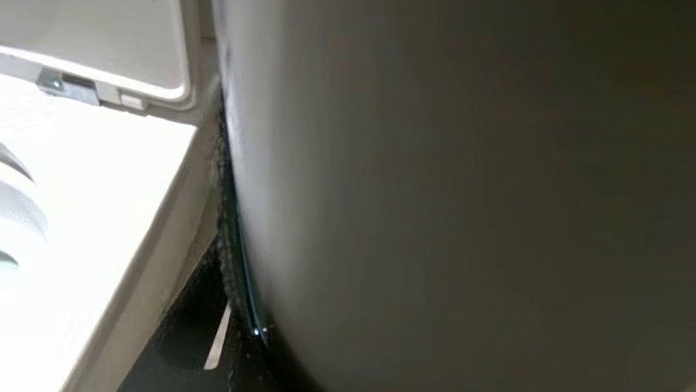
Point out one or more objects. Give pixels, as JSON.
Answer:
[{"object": "bottle", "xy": [512, 184]}]

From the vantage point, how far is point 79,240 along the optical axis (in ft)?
1.509

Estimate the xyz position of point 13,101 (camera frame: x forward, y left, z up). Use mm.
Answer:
(498, 306, 86)

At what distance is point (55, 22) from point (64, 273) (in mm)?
203

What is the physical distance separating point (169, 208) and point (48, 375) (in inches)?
6.70

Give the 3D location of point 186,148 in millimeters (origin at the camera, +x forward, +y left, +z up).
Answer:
(510, 150, 44)

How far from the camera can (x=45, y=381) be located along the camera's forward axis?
1.337ft

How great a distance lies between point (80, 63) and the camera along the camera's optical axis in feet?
1.565

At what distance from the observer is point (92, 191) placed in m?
0.479

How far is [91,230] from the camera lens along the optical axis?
18.28 inches

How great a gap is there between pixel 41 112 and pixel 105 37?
0.363ft

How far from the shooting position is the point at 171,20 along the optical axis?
1.389 ft

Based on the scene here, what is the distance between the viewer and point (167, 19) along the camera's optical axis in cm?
42.4

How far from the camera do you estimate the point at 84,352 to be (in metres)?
0.424

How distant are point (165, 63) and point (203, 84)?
0.120 ft
